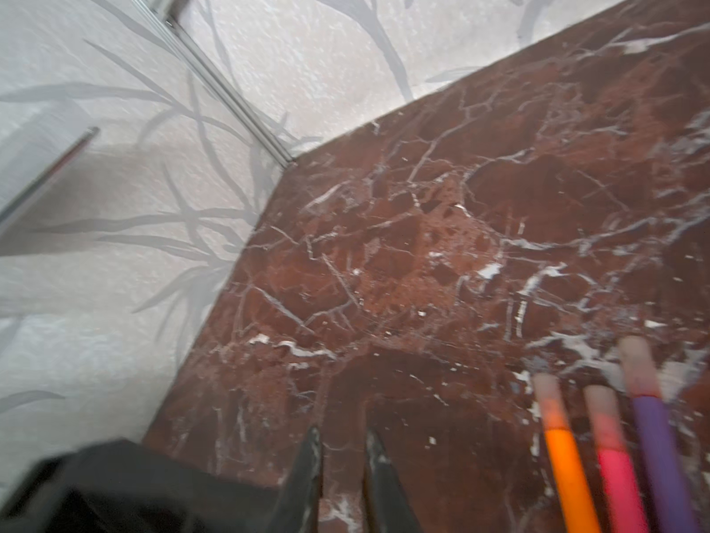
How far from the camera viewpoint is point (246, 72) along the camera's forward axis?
26.82 inches

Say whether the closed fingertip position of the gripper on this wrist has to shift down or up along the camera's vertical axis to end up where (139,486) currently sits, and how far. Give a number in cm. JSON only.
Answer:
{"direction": "down", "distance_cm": 2.0}

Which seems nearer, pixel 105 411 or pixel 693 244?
pixel 693 244

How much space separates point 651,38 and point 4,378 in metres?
0.952

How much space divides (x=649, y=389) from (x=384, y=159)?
438 millimetres

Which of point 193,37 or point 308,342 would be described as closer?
point 308,342

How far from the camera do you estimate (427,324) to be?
1.035 ft

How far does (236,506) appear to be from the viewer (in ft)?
0.337

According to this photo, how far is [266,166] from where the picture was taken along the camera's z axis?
2.701ft

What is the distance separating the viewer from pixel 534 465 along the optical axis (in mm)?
213

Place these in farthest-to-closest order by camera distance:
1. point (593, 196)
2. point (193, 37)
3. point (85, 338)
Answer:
1. point (193, 37)
2. point (85, 338)
3. point (593, 196)

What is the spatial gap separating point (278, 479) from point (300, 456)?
301 millimetres

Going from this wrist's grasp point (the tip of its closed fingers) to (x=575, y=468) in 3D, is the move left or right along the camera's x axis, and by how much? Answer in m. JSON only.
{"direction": "right", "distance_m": 0.143}

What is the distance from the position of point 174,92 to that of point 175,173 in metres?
0.170

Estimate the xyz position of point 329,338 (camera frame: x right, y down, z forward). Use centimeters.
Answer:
(-3.4, 8.6, 38.1)

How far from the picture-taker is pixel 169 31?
625 millimetres

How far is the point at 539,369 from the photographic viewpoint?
24.2 centimetres

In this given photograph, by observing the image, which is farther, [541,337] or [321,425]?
[321,425]

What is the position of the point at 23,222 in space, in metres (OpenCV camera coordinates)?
(-0.539, -0.068, 0.455)

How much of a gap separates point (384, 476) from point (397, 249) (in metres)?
0.335

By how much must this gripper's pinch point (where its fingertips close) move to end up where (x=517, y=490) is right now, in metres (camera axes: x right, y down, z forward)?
(0.117, 0.092, 0.117)

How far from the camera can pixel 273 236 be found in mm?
633

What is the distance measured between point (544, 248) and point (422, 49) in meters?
0.436

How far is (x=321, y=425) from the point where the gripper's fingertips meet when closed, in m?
0.255

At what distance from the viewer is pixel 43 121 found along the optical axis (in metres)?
0.412

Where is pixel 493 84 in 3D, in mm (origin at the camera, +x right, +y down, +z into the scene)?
(206, -256, 465)

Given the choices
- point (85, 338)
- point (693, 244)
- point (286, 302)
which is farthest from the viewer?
point (85, 338)
